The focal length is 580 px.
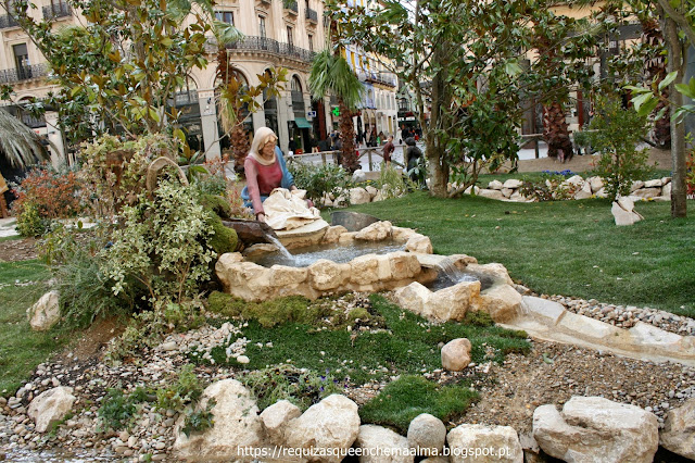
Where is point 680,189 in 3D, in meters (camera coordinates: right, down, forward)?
(4.46, -0.56, 7.84)

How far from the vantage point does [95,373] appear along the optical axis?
14.2 ft

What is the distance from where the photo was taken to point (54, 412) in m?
3.78

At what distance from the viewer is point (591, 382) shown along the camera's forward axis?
380 centimetres

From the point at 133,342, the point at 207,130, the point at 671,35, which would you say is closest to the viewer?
the point at 133,342

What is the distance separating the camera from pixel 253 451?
11.4 feet

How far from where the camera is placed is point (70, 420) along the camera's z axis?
3809 millimetres

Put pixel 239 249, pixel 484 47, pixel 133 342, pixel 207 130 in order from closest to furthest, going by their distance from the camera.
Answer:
pixel 133 342 → pixel 239 249 → pixel 484 47 → pixel 207 130

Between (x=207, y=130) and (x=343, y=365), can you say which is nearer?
(x=343, y=365)

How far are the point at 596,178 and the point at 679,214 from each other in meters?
5.27

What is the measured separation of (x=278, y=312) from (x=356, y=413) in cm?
173

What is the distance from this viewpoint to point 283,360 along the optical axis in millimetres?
4297

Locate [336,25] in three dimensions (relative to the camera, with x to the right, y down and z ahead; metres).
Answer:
(-0.26, -4.75, 13.48)

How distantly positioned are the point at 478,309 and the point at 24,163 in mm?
15889

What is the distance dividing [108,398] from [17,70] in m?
38.2

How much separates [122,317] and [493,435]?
3.29m

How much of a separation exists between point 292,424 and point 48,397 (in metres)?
1.73

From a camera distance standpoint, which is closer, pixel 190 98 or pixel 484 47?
pixel 484 47

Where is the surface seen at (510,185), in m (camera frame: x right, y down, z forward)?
(3.86, -1.09, 13.80)

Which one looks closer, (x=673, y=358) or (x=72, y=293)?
(x=673, y=358)

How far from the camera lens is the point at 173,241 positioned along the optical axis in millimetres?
5098

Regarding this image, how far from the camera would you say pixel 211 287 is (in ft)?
18.5

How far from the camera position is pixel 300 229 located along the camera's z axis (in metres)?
6.72
